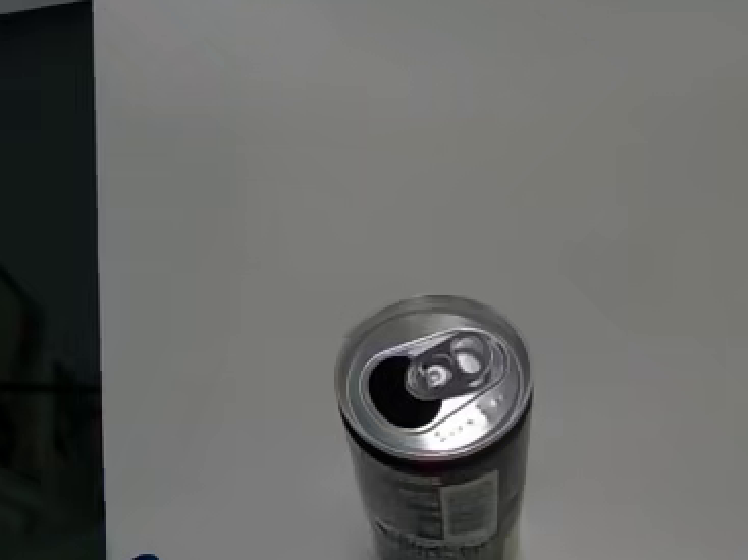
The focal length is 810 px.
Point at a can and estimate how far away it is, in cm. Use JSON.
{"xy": [435, 422], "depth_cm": 20.1}
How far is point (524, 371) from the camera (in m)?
0.208
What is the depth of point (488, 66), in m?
0.462
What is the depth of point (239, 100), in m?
0.439
